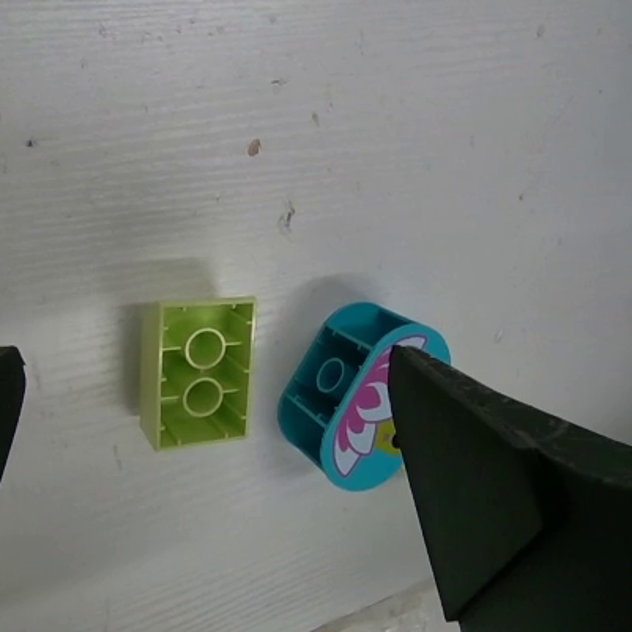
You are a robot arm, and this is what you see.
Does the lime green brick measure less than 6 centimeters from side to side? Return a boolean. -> True
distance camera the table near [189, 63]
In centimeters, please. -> It's roughly 18.8 centimeters from the lens.
